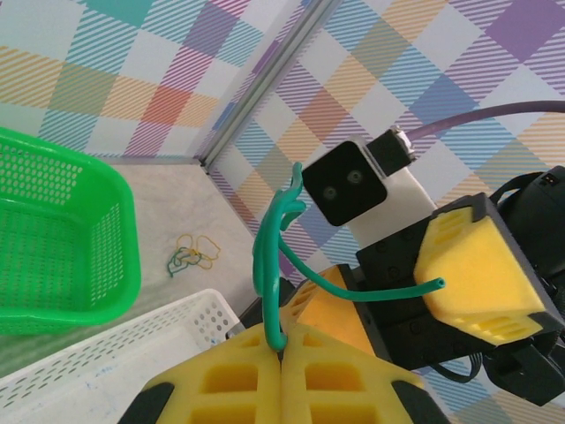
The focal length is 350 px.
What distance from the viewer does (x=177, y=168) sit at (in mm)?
810

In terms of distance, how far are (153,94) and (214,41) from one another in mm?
153

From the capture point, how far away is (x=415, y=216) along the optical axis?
190 mm

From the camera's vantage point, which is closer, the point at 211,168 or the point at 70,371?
the point at 70,371

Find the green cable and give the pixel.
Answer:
(265, 265)

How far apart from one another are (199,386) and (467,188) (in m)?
0.71

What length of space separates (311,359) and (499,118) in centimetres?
70.4

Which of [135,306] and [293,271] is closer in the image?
[135,306]

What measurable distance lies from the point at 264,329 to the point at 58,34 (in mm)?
564

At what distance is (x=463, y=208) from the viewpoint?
0.15 metres

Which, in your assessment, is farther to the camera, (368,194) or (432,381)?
(432,381)

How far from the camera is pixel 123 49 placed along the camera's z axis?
21.59 inches

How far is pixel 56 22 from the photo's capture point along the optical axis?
45.9 centimetres

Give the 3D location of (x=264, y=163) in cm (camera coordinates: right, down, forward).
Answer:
(-3.3, -12.5, 87.9)

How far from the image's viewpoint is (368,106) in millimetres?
733

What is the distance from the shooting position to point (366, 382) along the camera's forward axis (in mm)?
64

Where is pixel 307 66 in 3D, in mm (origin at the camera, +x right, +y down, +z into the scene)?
(69, -334, 789)

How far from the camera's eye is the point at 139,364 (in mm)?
447
